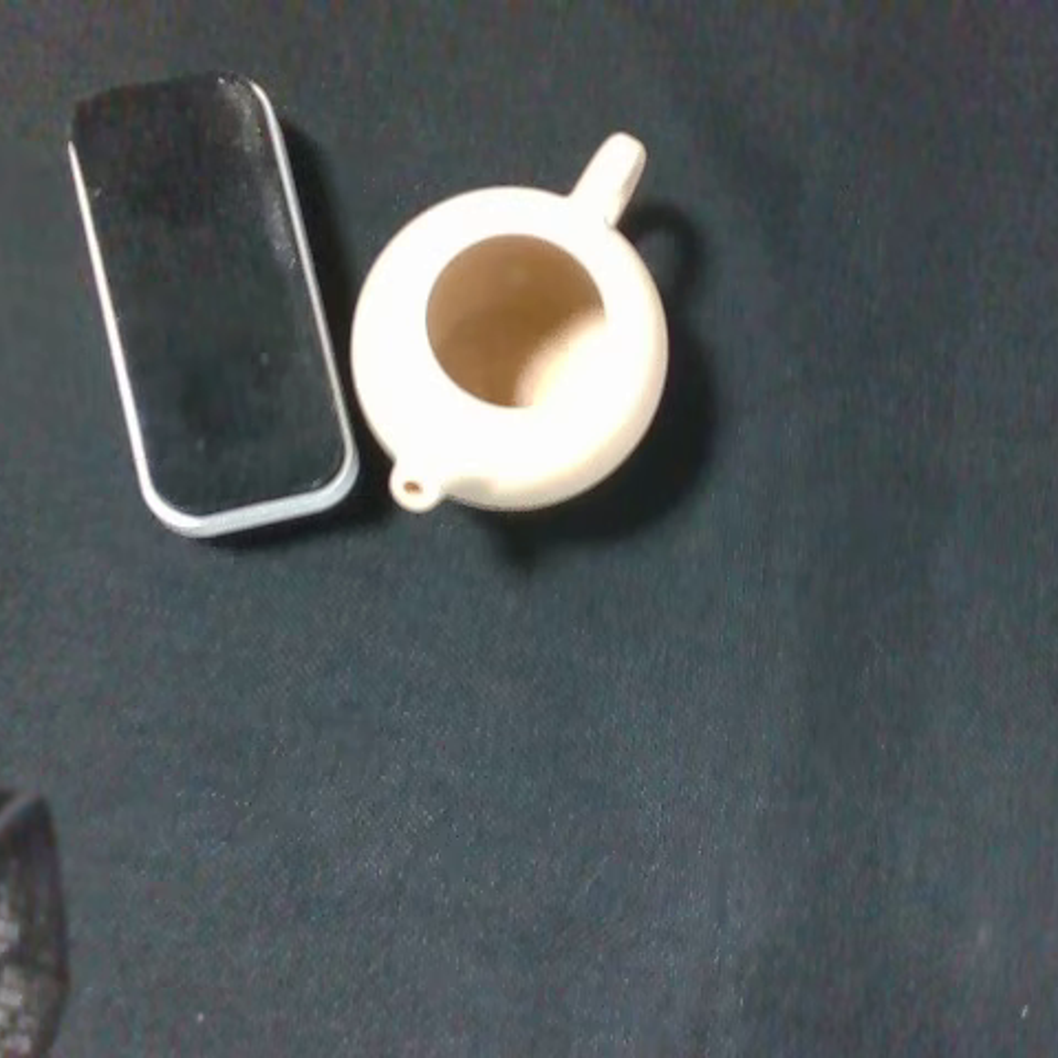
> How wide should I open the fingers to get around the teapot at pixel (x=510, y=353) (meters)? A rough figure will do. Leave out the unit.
0.08
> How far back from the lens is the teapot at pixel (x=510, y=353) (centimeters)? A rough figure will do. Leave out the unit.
39
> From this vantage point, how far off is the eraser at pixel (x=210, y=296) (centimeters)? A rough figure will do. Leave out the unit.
37
